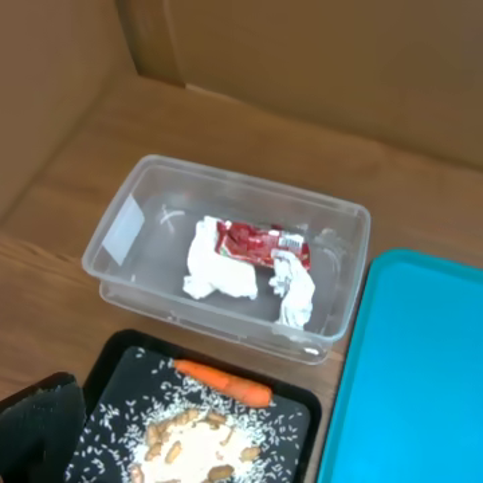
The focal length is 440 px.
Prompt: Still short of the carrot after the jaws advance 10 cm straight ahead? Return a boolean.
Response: true

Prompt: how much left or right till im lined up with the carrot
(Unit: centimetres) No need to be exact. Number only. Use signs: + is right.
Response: -6

